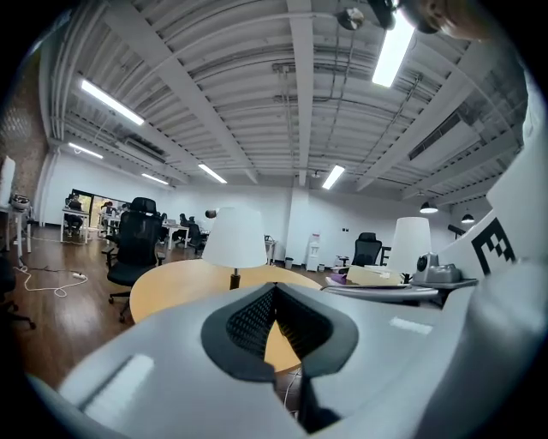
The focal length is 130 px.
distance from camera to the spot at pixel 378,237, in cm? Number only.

354.0

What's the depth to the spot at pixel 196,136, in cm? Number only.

252.8

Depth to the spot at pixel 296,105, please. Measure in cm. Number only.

163.5

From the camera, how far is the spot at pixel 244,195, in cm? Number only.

460.3

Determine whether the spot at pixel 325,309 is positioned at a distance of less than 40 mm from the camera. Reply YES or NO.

NO.

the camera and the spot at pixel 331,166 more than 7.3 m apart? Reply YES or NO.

NO.

